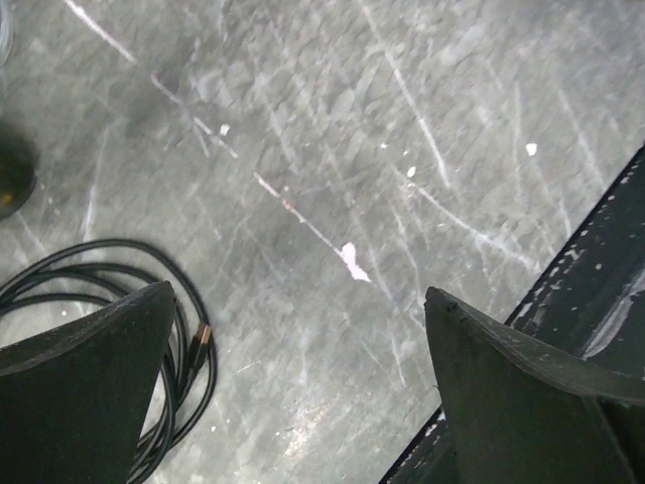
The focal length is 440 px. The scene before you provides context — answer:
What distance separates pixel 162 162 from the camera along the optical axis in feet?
0.990

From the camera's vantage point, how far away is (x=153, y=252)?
29.3cm

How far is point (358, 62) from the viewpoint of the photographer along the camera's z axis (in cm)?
33.3

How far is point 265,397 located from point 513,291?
20.6 cm

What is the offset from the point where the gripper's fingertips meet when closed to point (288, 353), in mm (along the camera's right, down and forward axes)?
(-16, 61, 159)

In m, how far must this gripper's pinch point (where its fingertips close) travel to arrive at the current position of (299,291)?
0.165

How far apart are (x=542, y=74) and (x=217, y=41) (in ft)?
0.866

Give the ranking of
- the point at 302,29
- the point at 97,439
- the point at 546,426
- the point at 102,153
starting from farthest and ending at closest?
1. the point at 302,29
2. the point at 102,153
3. the point at 97,439
4. the point at 546,426

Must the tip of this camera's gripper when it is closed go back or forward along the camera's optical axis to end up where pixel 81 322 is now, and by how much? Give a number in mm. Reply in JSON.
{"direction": "back", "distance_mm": 45}

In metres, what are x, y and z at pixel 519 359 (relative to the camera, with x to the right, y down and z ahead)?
(0.039, 0.023, 0.086)

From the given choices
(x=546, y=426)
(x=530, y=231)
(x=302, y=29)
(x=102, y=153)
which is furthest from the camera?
(x=530, y=231)

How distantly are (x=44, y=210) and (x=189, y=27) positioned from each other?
0.163m

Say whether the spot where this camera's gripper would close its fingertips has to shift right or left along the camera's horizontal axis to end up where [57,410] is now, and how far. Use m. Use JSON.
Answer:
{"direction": "left", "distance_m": 0.043}

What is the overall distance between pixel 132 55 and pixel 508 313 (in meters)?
0.338

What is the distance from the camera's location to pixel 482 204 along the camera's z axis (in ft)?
1.127

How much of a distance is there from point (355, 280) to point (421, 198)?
3.23 inches

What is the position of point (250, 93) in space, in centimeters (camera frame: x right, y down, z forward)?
(-5.3, -10.8, 31.6)

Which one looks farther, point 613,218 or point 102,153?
point 613,218

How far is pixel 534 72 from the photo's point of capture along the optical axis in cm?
36.1

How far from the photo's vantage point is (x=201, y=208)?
0.998 ft

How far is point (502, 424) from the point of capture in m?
0.088

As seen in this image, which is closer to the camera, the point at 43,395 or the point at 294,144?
the point at 43,395

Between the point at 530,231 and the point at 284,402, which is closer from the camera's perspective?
the point at 284,402

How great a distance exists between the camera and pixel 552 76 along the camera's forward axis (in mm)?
364

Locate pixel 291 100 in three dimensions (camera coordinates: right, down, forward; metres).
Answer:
(-0.023, -0.105, 0.322)

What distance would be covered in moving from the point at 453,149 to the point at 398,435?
0.220 meters

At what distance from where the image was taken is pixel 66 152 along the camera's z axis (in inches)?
11.43
